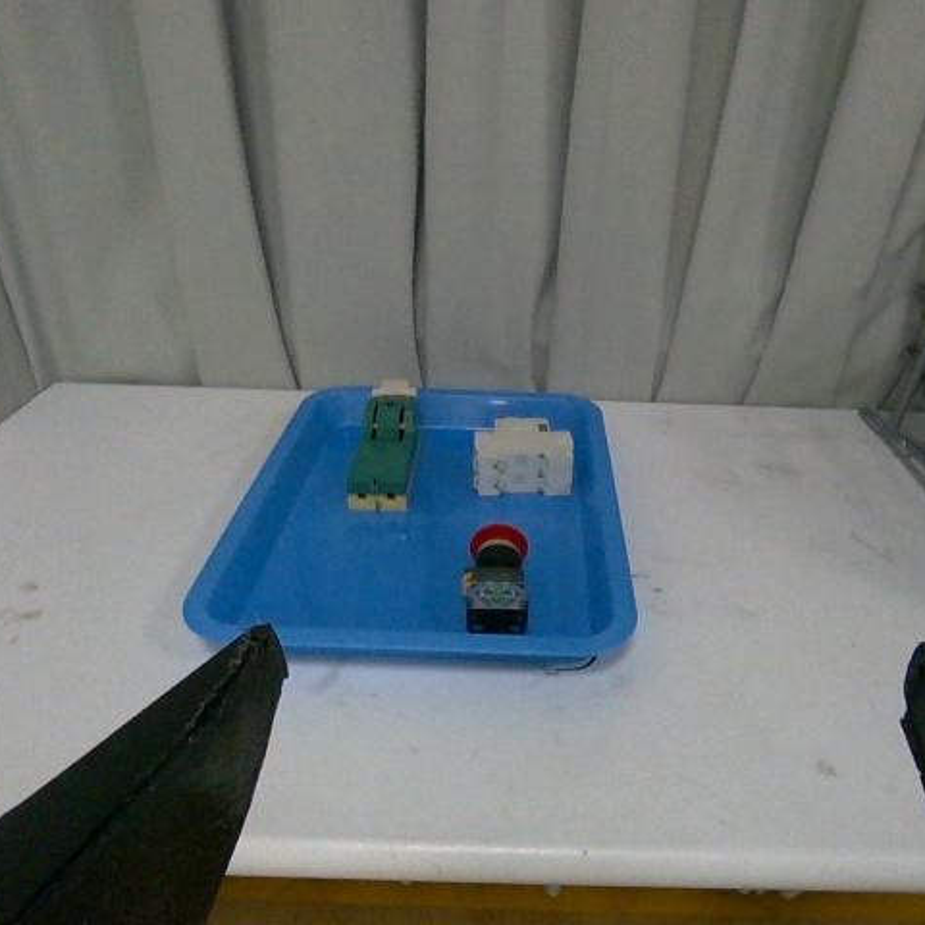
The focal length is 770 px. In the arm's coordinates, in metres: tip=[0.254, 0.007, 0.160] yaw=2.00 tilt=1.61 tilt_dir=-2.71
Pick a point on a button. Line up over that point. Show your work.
Button: pixel (496, 579)
Going straight down, the gripper lands: below the picture
Offset right in the picture ≈ -0.010 m
Offset up in the picture ≈ 0.300 m
Picture right, in the arm's axes = (cos(yaw), sin(yaw)) = (cos(2.00), sin(2.00)) = (-0.416, 0.909)
Picture up, in the arm's axes = (-sin(yaw), cos(yaw)) = (-0.909, -0.416)
Move = offset right × picture right + offset up × picture up = -0.010 × (-0.416, 0.909) + 0.300 × (-0.909, -0.416) = (-0.269, -0.134) m
Goal = tip + move = (0.254, 0.007) + (-0.269, -0.134) = (-0.015, -0.127) m
Distance to move = √((-0.269)² + (-0.134)²) = 0.301 m
Lined up before moving (within 0.02 m)? 0.301 ≥ 0.02, so no
